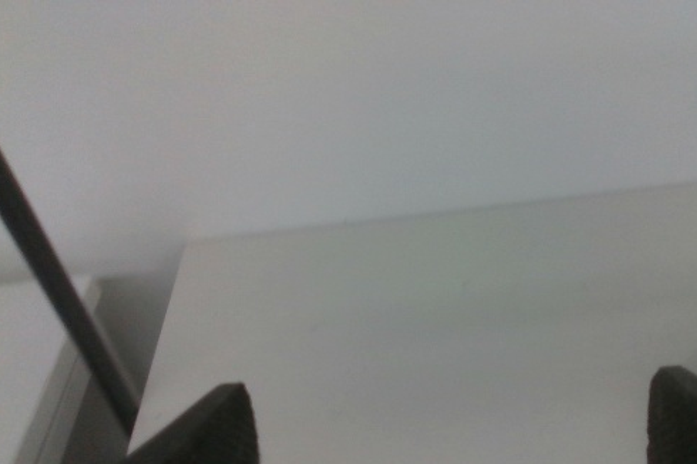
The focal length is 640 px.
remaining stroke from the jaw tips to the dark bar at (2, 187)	12.1 inches.
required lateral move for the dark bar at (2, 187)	Left.
